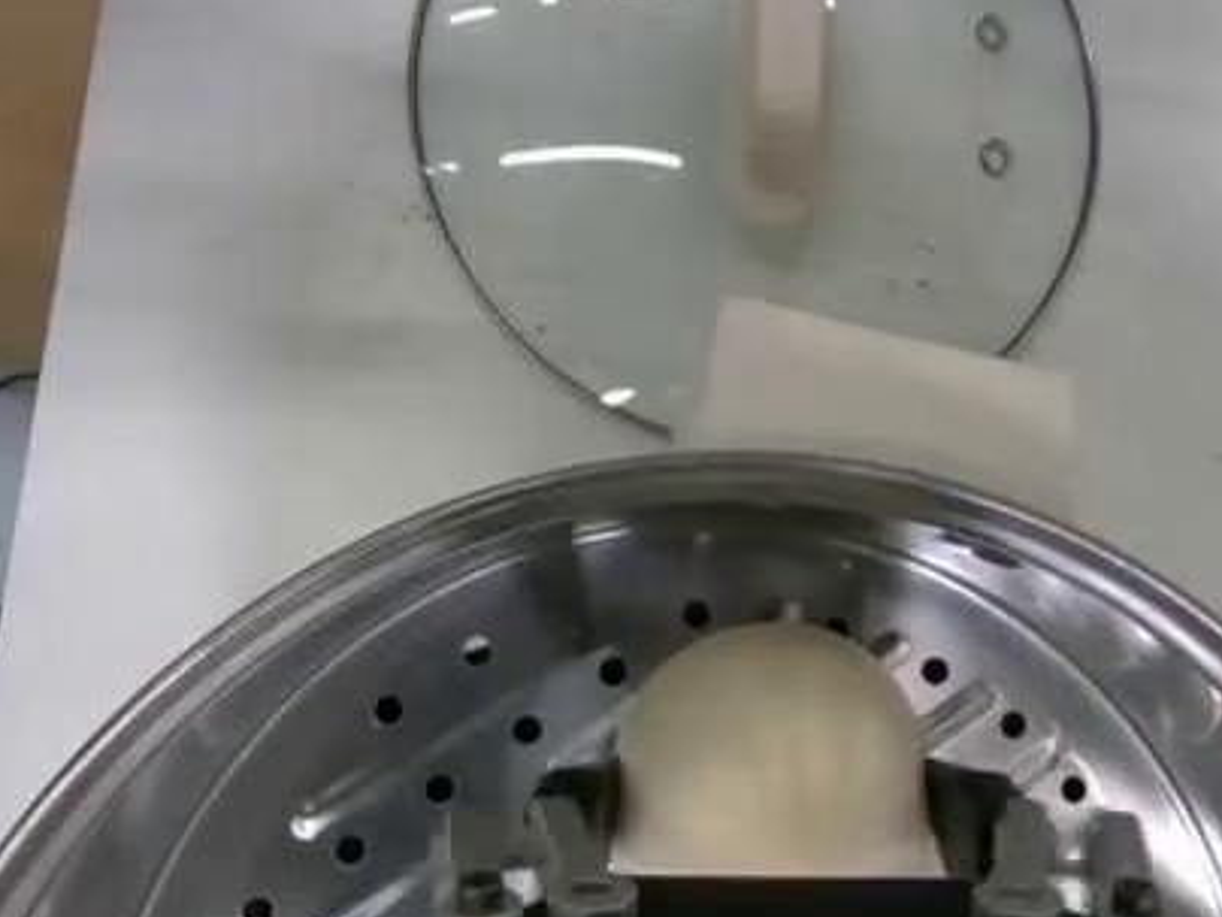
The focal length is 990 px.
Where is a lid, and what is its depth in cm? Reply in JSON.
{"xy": [809, 149], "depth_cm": 36.0}
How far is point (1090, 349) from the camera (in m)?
0.417
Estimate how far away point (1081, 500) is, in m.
0.412
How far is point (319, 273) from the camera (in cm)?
38.4
